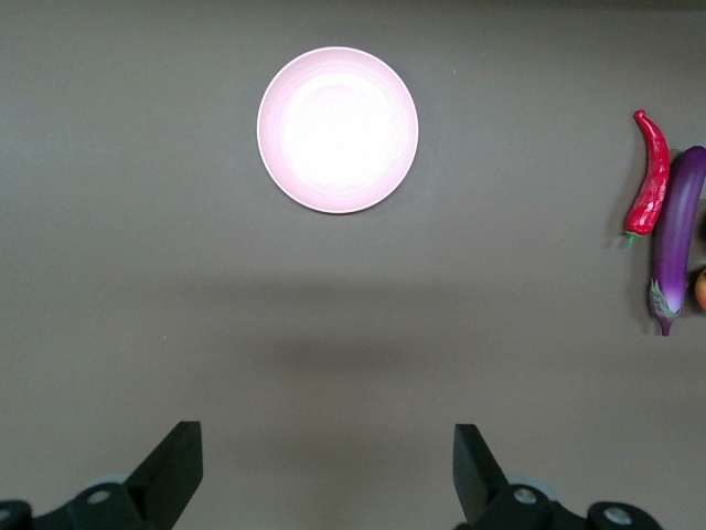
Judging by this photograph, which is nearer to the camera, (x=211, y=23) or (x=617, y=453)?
(x=211, y=23)

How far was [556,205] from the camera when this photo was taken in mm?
566

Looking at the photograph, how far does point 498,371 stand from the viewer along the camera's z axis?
0.596m

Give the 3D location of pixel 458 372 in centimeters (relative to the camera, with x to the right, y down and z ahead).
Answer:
(14.2, 14.3, 59.5)

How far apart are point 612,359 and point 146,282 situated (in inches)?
25.67

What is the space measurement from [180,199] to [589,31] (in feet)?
1.851

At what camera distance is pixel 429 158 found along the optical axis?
55.3 centimetres

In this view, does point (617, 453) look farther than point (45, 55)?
Yes

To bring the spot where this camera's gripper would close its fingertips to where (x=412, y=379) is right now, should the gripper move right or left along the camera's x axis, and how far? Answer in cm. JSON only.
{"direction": "right", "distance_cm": 8.8}

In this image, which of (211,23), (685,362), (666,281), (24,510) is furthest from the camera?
(685,362)

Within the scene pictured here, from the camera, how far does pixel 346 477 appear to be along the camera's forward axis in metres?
0.613

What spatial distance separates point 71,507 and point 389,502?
0.604 metres

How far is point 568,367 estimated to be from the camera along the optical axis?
598 mm

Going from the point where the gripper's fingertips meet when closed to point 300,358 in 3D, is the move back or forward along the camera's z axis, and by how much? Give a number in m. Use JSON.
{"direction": "forward", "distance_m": 0.422}

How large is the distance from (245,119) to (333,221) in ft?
0.557

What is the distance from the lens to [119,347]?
579 millimetres

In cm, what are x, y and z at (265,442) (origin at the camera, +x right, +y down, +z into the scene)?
(-12.9, 24.4, 60.3)

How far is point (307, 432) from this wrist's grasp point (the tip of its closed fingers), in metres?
0.472

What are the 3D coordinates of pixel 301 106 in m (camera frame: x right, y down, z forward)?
(-0.069, -0.204, 0.534)

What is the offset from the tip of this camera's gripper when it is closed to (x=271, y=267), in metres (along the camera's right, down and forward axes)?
(-0.102, -0.065, 0.404)

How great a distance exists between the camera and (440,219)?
0.565 meters

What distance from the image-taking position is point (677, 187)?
0.545 metres

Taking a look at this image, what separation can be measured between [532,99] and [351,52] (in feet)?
0.783

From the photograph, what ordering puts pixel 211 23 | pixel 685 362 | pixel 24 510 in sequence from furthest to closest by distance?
1. pixel 685 362
2. pixel 211 23
3. pixel 24 510

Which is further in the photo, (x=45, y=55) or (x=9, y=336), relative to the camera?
(x=9, y=336)

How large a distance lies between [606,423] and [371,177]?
0.486 metres

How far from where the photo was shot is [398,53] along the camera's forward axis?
21.04 inches
